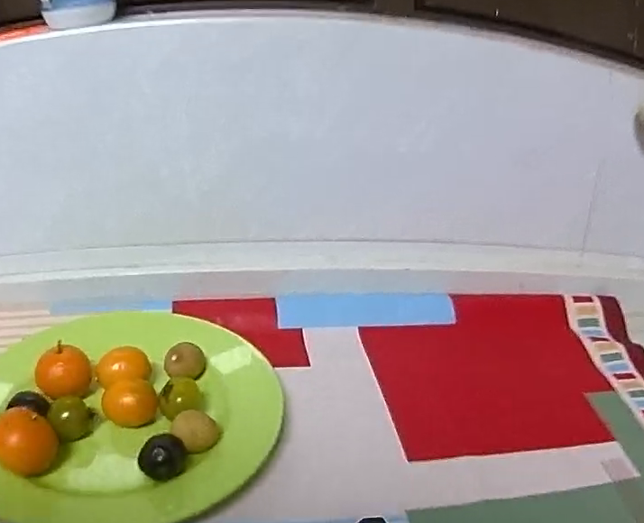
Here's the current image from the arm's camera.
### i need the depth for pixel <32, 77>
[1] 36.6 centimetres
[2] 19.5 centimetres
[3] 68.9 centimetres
1

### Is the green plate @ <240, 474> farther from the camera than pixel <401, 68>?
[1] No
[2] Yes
1

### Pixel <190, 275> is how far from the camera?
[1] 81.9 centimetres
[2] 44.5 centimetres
2

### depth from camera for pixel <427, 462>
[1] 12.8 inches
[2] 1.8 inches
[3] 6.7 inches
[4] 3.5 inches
1

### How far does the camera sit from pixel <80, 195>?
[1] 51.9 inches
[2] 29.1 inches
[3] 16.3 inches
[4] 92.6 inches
3

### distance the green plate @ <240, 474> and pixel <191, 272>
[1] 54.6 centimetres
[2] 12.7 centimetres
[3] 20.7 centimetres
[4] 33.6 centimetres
3

